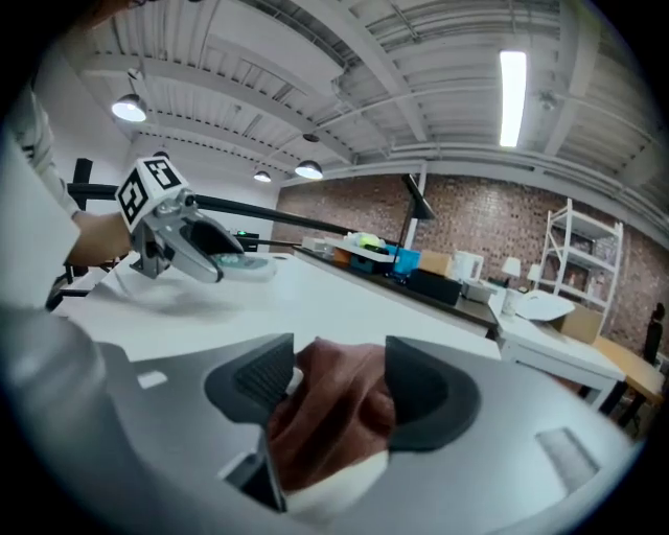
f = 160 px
From the viewpoint of this photo, the point at 339,118 is 186 cm away.
From the viewpoint of this photo, the point at 260,201 is 512 cm away.
From the viewpoint of this photo, the point at 292,238 is 493 cm away.
From the viewpoint of this photo, the point at 229,339 is 16 cm away.
